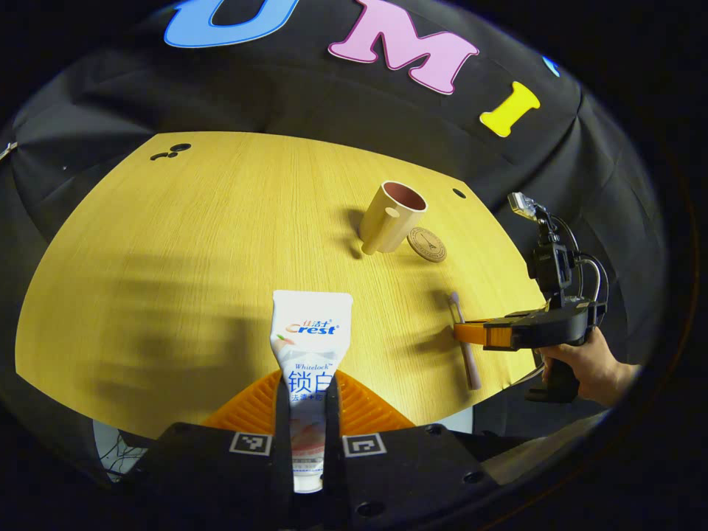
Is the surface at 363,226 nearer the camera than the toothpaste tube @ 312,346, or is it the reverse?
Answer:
the toothpaste tube @ 312,346
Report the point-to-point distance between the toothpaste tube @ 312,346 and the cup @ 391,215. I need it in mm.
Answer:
~206 millimeters
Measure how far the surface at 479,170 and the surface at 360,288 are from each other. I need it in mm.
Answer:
~758 millimeters
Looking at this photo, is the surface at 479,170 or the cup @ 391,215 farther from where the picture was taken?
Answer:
the surface at 479,170
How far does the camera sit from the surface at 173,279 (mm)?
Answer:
~220 millimeters
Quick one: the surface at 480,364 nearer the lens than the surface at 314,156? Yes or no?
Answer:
yes
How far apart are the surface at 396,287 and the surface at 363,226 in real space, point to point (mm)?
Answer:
~122 millimeters
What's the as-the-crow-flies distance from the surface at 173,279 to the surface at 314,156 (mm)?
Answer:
~457 millimeters
